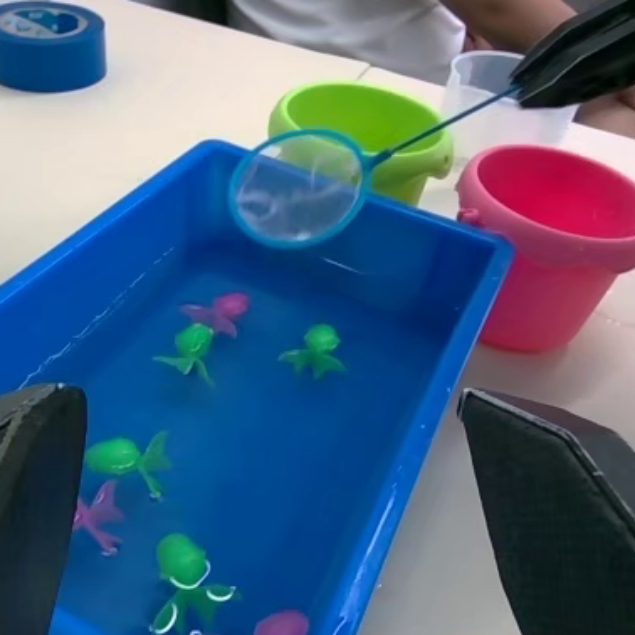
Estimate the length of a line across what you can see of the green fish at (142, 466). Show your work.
Real span ≈ 3.1 cm
Endpoints: (97, 472), (169, 464)
Apparent span = √((169 − 97)² + (472 − 464)²) = 72 px
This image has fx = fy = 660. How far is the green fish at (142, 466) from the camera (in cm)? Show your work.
Depth = focal length × real span / apparent span = 660 × 3.1 / 72 = 28.4 cm
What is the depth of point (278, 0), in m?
0.928
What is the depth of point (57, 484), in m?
0.081
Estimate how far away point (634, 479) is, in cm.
6.6
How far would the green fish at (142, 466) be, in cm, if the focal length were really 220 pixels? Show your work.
Depth = focal length × real span / apparent span = 220 × 3.1 / 72 = 9.5 cm
